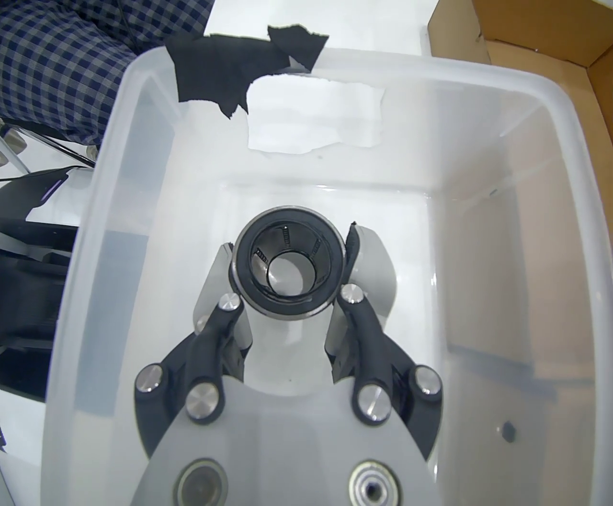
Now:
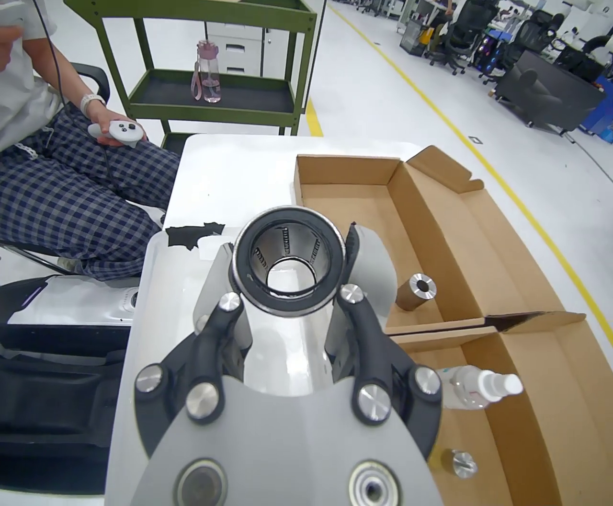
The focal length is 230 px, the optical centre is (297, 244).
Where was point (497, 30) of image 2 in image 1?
out of view
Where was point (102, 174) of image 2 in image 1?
[114, 20]
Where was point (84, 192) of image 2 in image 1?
[86, 42]
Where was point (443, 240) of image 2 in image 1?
out of view
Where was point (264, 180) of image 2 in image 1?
[369, 18]
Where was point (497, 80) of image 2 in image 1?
out of view
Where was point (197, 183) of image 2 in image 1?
[247, 15]
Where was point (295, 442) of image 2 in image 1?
on the gripper
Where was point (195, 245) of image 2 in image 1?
[243, 102]
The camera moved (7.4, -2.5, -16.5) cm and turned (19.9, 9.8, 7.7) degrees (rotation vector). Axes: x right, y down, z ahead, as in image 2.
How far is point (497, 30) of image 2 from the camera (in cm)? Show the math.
Same point in image 1: out of view, so can't triangulate
Depth: about 304.5 cm
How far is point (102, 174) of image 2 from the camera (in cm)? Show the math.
Same point in image 1: (114, 20)
Lens distortion: too large to triangulate
Depth: about 54.0 cm
